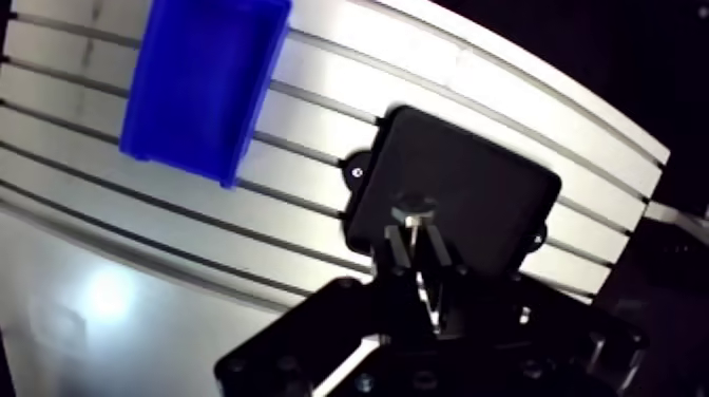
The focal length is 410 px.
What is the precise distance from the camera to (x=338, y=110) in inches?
14.58

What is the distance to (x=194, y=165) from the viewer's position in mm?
341

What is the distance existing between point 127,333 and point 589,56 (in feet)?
4.756

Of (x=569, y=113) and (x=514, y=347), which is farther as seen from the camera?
(x=569, y=113)

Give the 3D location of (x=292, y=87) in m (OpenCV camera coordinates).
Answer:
(-0.042, -0.105, 0.357)

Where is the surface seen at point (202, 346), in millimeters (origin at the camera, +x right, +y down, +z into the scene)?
(-165, 173, 446)

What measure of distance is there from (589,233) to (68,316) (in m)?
0.672

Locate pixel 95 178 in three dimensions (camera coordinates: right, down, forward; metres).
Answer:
(-0.261, -0.025, 0.377)

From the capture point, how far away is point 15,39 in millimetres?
306

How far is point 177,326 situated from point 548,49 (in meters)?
1.253

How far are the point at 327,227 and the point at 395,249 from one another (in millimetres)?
255

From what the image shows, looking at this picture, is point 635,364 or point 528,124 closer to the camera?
point 635,364

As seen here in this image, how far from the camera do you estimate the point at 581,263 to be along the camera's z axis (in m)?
0.447

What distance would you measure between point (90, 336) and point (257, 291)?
251 mm

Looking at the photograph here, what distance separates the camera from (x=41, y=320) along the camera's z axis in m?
0.429

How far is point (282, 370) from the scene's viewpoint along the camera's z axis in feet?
0.312

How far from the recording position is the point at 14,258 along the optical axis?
392 millimetres

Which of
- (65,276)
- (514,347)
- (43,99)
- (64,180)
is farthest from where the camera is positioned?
(65,276)

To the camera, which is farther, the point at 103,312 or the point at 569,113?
the point at 103,312

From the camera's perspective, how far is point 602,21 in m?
1.069

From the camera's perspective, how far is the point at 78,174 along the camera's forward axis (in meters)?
0.373

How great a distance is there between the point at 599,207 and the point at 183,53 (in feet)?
1.598

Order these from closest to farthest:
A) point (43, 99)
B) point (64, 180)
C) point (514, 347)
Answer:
point (514, 347)
point (43, 99)
point (64, 180)
